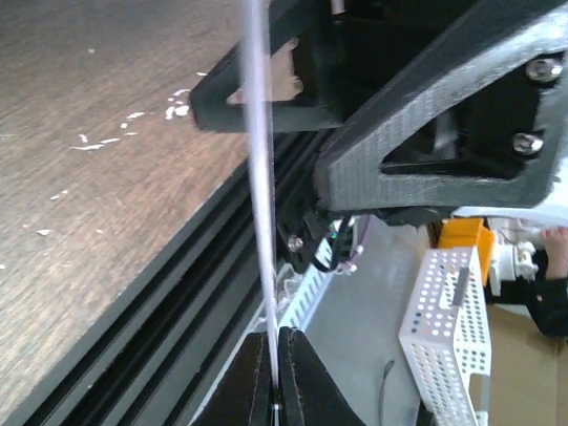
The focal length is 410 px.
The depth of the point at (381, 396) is 55 centimetres.
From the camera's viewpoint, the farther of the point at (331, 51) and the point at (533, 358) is the point at (533, 358).
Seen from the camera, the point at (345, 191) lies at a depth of 10 centimetres.
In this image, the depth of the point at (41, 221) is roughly 20 centimetres.
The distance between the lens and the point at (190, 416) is 27 centimetres.
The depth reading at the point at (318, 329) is 42 centimetres.
